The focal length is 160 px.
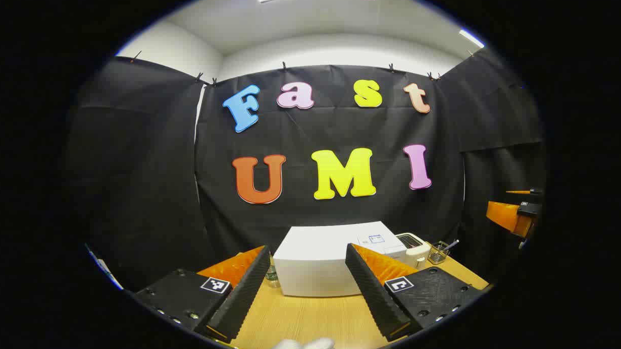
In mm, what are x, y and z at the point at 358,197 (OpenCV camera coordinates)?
(253, 138, 822)

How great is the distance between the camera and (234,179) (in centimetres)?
81.1

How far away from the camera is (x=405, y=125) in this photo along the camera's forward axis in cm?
81.1

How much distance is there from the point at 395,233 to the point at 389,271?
865 millimetres

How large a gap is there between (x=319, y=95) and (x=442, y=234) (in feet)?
4.206

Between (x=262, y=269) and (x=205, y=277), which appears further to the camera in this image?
(x=262, y=269)

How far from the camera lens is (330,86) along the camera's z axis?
0.861 metres

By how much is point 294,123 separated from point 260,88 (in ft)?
1.225

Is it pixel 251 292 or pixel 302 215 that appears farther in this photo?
pixel 302 215

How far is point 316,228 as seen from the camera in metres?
0.599

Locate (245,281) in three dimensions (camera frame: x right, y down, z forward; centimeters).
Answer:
(-4.3, 8.0, 7.8)

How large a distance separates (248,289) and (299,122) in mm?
872

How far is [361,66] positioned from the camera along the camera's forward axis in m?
0.856

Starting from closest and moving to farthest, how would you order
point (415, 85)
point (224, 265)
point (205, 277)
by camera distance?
1. point (205, 277)
2. point (224, 265)
3. point (415, 85)

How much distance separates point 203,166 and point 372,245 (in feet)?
3.098

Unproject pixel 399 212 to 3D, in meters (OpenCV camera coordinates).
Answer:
(0.493, 0.236, 0.781)

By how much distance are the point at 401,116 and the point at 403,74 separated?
1.448 ft

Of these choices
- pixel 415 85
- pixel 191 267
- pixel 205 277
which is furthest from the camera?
pixel 415 85

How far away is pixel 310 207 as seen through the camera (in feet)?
2.673

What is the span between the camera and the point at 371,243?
42.3cm

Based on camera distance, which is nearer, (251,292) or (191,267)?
(251,292)

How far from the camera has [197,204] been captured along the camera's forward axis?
74.8cm

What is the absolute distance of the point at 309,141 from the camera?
0.842 meters
